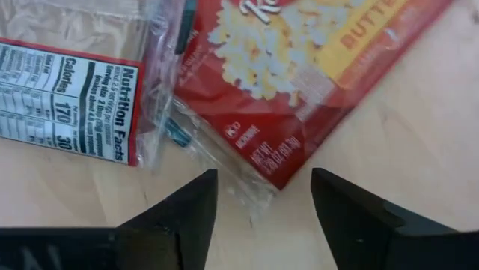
Operator: Please give the horizontal and the vertical move that line up the jaws with the packet at (x=288, y=58). (in millimeters)
Robot: right: 9 mm, up: 51 mm
Operator: Forward distance along the tool axis, fingertips to the packet at (x=288, y=58)? (in millimeters)
Robot: 7 mm
